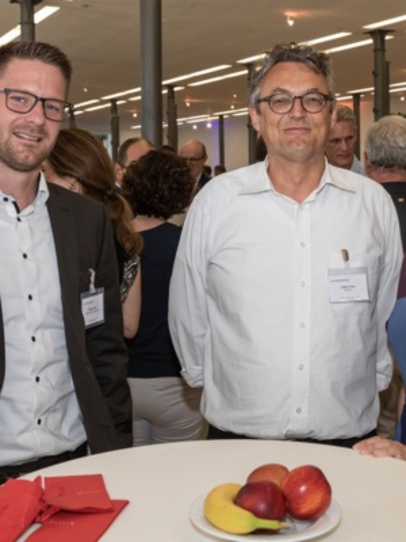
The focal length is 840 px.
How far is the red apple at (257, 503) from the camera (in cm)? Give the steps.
Edges: (234, 500), (285, 500)
True span ≈ 8.7 cm
Apparent span = 285 − 234 = 51 px
Distance = focal length × true span ÷ apparent span = 840 × 8.7 ÷ 51 = 143.3 cm
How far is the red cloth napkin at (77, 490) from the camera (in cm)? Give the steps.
Edges: (42, 495), (107, 492)
True span ≈ 12.6 cm
Apparent span = √((107 − 42)² + (495 − 492)²) = 65 px
Distance = focal length × true span ÷ apparent span = 840 × 12.6 ÷ 65 = 162.8 cm
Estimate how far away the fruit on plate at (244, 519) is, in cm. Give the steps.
Edges: (220, 484), (276, 530)
True span ≈ 12.2 cm
Apparent span = √((276 − 220)² + (530 − 484)²) = 72 px
Distance = focal length × true span ÷ apparent span = 840 × 12.2 ÷ 72 = 142.3 cm
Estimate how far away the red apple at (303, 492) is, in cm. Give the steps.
Edges: (306, 465), (306, 520)
True span ≈ 9.7 cm
Apparent span = 520 − 465 = 55 px
Distance = focal length × true span ÷ apparent span = 840 × 9.7 ÷ 55 = 148.1 cm
